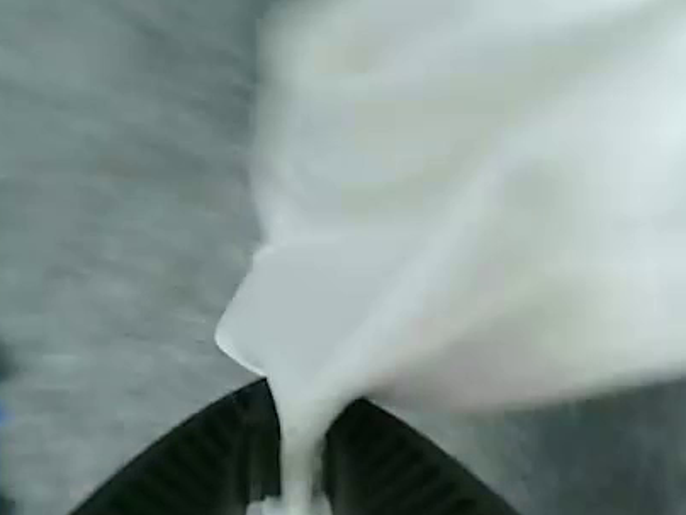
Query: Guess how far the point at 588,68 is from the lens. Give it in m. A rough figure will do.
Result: 0.18 m from the camera.
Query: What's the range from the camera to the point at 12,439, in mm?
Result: I'd say 245 mm.
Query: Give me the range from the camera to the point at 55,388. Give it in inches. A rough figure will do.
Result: Roughly 9 in.
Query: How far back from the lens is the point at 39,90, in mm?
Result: The camera is 212 mm from the point at 39,90.
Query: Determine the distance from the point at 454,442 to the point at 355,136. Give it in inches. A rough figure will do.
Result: About 4 in apart.
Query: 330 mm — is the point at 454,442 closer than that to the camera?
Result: yes
